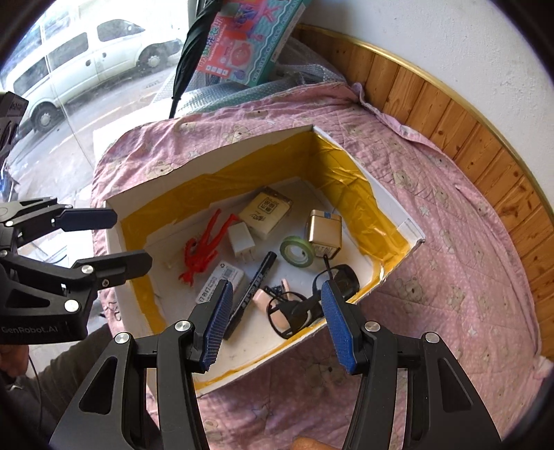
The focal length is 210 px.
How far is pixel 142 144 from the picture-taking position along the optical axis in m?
0.39

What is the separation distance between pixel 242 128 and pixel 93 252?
1.304 feet

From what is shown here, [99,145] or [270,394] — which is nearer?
[270,394]

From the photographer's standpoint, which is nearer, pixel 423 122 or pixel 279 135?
pixel 279 135

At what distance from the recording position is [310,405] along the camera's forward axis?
0.20 m

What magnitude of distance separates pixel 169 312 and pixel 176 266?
0.220 feet

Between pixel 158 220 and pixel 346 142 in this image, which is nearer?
pixel 158 220

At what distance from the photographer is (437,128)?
16.32 inches

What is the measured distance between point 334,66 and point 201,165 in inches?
27.25

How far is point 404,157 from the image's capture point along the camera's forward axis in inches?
17.63

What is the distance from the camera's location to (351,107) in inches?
21.66

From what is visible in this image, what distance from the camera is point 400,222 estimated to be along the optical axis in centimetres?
22.7

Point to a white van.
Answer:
(87,59)

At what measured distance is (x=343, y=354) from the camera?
0.07 m

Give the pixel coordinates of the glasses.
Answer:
(305, 301)

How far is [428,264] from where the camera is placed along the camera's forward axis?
0.31 m

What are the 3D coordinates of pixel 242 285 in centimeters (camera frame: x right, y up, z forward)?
(-4.2, -7.4, 27.3)

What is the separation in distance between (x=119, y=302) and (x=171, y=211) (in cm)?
16.3

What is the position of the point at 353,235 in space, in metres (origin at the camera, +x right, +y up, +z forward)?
(0.124, -0.009, 0.318)
